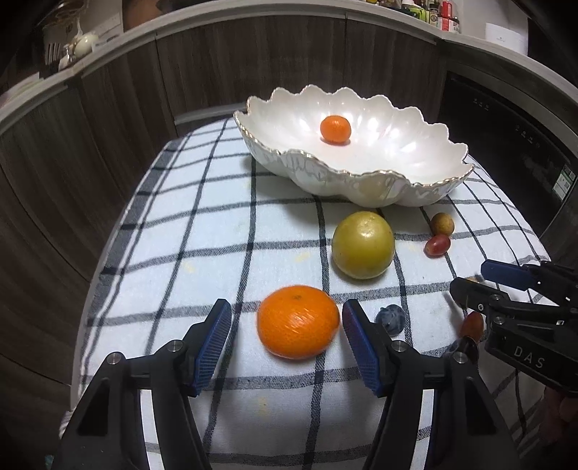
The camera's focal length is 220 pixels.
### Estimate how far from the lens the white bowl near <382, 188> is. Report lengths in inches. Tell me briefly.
The depth of the white bowl near <382, 188> is 5.7 in.

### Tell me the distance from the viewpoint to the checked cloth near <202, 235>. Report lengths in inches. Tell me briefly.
The camera is separated from the checked cloth near <202, 235> by 7.5 in.

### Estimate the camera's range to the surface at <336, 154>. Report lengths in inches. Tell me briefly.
The surface at <336, 154> lies at roughly 10.4 in from the camera.

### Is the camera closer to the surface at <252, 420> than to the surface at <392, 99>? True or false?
True

